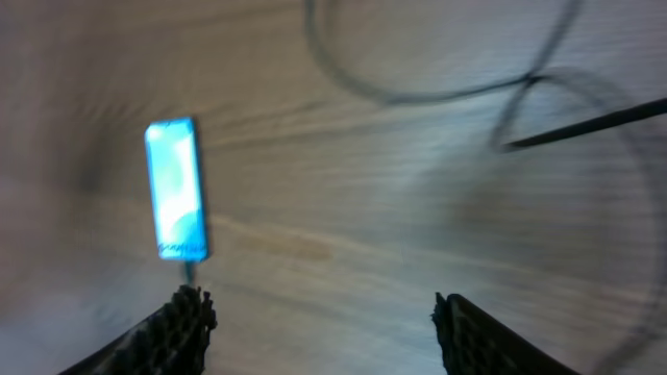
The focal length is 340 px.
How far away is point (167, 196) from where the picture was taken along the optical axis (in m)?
0.390

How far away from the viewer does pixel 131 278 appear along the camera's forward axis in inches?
17.57

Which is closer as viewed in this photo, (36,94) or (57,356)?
(36,94)

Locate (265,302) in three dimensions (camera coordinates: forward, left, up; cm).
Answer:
(35.6, 6.9, -12.3)

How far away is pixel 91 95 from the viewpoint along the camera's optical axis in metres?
0.442

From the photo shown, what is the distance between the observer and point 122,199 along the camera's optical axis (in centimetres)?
43.7

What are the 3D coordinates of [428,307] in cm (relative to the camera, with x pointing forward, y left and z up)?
(28.3, -8.2, -10.3)

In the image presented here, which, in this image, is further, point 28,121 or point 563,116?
point 28,121

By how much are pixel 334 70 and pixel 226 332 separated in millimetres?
308

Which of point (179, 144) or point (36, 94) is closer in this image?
point (179, 144)

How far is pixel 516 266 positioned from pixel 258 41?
0.298m

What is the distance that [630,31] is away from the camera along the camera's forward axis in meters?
0.211

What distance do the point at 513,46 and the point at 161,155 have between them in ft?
1.188

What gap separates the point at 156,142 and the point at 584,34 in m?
0.406

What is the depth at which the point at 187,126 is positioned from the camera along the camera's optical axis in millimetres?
364

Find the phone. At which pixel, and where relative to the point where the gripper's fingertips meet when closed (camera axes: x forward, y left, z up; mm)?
[175, 190], offset (288, 176, 30)

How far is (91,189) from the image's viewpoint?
18.23 inches

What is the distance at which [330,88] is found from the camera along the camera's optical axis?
0.982 feet
